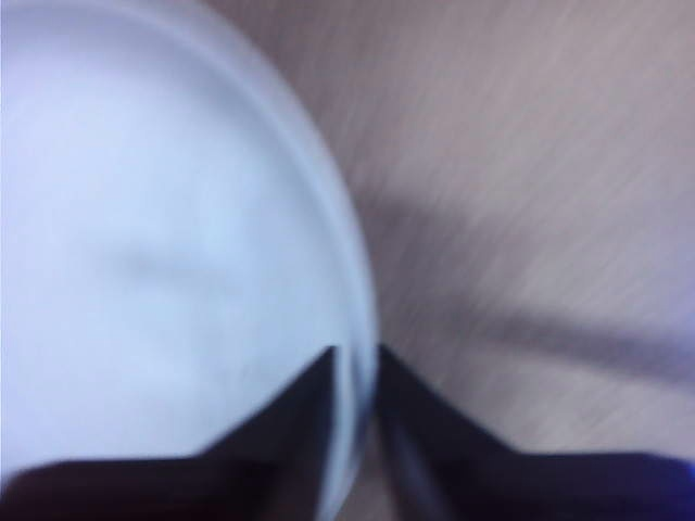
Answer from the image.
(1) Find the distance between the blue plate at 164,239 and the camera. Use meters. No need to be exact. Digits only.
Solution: 0.15
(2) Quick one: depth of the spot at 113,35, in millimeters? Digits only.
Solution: 142
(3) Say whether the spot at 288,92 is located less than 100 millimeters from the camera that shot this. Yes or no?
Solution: No.
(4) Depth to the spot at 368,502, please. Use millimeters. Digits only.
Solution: 162
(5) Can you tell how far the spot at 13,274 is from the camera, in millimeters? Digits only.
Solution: 166
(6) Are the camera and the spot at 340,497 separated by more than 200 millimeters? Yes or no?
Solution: No.
